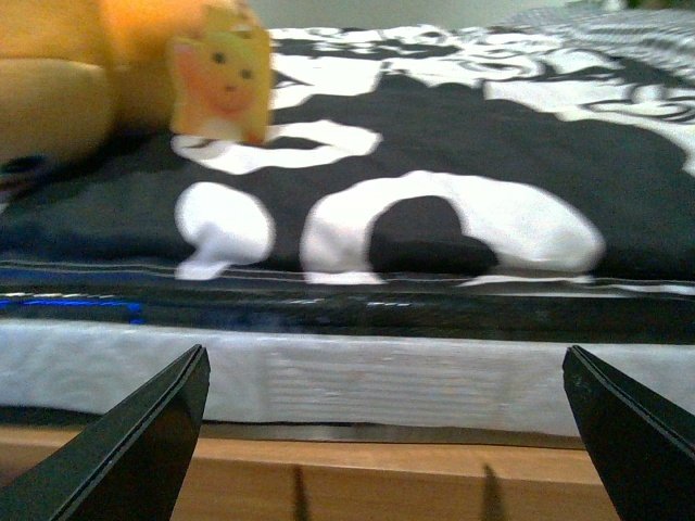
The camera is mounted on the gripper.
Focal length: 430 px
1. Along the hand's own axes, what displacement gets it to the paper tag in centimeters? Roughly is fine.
Left 8 cm, then up 4 cm, then forward 19 cm
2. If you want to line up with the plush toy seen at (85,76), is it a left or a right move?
Left
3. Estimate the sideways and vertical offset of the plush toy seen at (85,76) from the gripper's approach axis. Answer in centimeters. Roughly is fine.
Left 14 cm, then up 4 cm
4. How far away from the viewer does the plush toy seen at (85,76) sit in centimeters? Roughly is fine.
Approximately 21 cm
